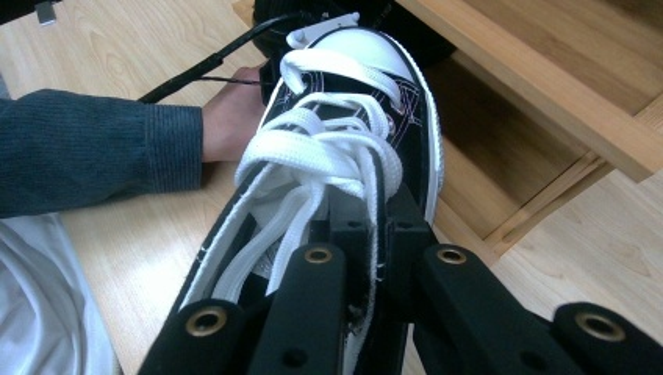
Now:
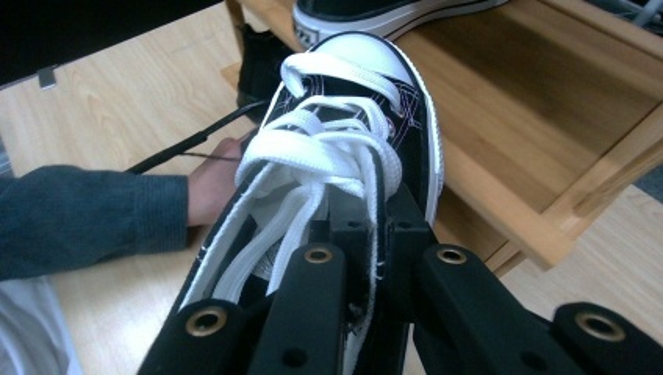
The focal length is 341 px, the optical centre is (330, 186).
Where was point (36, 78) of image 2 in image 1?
[34, 14]
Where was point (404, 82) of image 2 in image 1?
moved
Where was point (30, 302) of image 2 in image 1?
[42, 242]
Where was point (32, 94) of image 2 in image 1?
[30, 30]
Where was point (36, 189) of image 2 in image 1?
[37, 111]
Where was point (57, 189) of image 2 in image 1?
[59, 113]
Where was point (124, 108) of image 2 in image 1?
[130, 45]
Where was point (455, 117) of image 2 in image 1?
[520, 15]
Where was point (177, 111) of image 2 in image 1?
[187, 48]
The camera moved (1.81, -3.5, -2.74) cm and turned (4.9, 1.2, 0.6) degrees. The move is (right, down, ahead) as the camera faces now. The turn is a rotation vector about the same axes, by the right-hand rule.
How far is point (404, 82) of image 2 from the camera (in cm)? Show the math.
Match in image 1: it moved, so can't triangulate
Estimated depth: about 15.1 cm
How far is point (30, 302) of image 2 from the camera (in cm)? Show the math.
Match in image 1: (42, 242)
Lens distortion: small
With the camera's turn undone = (42, 242) rotated by (-4.9, -1.2, -0.6) degrees = (25, 277)
Parallax in y = 277 - 302 = -25 px
Pixels from centre = 277 - 186 = 91 px
Depth = (focal length * move down - pixels from centre * move ahead) / parallax = (341 * (-3.5) - 91 * (-2.74)) / (-25) = (-1193.5 - (-249.34)) / (-25) = -944.16 / (-25) = 37.8 cm
